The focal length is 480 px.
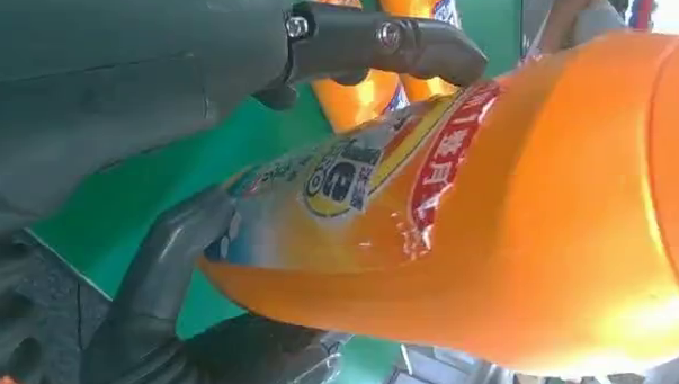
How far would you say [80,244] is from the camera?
0.277m

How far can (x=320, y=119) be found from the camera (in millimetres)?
431

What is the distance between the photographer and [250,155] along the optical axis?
0.369m

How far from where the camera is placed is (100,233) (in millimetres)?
285

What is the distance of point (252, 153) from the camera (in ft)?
1.219

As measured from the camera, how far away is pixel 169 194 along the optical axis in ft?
1.041

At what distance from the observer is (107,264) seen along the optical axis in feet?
0.962

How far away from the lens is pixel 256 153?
375 millimetres
